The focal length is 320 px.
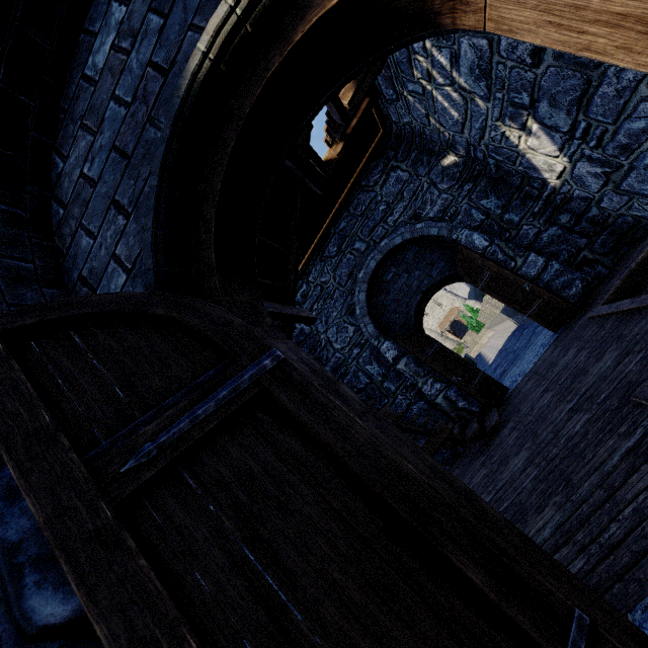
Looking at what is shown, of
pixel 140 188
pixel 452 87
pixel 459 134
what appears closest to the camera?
pixel 140 188

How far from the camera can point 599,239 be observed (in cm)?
640

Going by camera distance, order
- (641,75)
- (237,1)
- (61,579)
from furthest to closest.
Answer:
(641,75) → (237,1) → (61,579)

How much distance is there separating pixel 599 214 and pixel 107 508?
27.3 ft

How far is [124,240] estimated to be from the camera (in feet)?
5.67

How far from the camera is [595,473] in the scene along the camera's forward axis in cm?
246

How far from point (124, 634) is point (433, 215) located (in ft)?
27.4

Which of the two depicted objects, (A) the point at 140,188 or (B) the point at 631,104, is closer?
(A) the point at 140,188

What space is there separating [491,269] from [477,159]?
2419mm

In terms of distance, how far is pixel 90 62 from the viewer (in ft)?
6.33

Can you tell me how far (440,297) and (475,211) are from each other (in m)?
62.4

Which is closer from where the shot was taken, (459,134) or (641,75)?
(641,75)

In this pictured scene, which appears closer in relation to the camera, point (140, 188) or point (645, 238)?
point (140, 188)

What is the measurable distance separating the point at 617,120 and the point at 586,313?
10.1 ft

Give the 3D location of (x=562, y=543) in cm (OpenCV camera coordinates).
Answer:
(167, 154, 227)

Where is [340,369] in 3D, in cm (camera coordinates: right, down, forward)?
(44, 118, 848)

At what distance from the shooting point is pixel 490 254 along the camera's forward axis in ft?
23.0

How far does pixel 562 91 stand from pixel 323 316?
6232 millimetres

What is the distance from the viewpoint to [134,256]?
1689mm

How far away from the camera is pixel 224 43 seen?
1383mm

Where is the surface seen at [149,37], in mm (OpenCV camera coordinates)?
(-927, -1517, 1719)

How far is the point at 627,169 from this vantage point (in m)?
4.81

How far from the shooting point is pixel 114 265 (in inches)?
68.9
